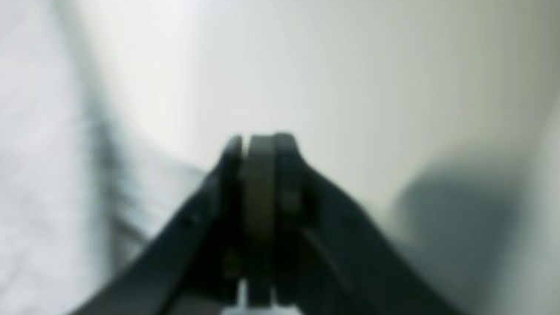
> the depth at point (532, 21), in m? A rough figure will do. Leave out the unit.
0.17
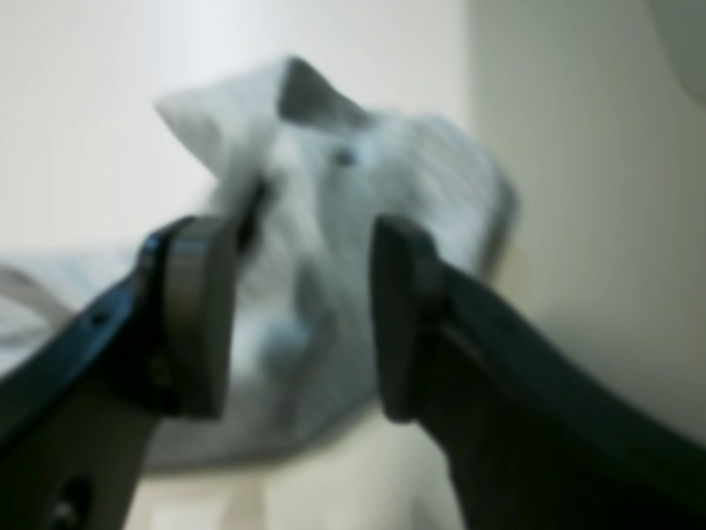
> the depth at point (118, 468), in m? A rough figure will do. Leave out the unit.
0.07
